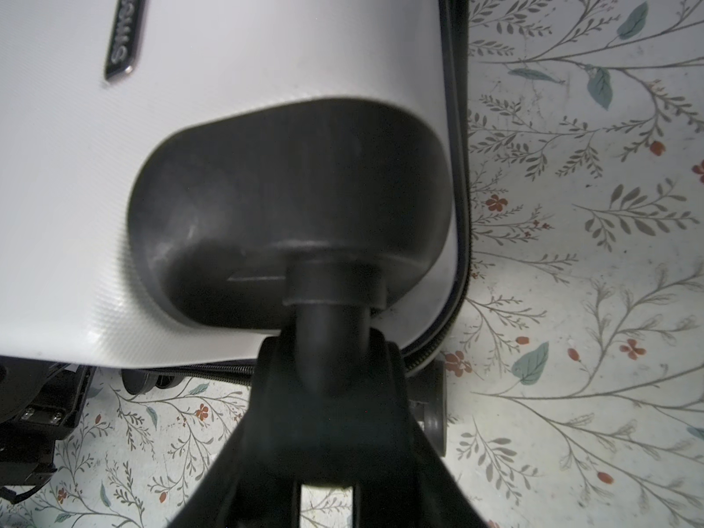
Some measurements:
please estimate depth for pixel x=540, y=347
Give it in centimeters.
22.9 cm
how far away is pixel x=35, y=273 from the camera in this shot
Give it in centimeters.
7.8 cm
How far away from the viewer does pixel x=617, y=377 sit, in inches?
8.4 in
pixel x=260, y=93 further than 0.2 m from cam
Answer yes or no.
no
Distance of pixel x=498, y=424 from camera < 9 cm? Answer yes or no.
no
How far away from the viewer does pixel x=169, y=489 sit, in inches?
11.8 in
